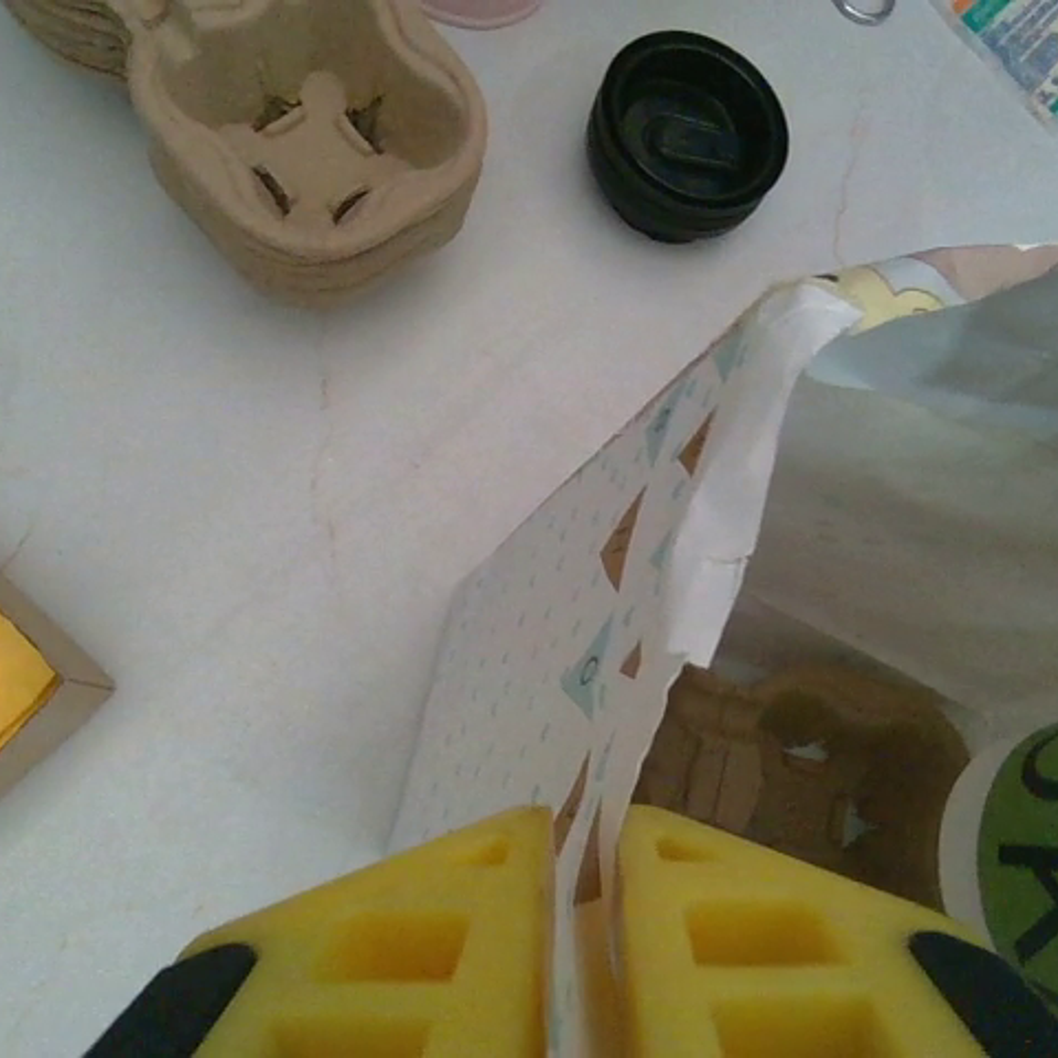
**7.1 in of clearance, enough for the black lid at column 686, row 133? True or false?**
True.

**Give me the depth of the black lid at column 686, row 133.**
About 15.8 in.

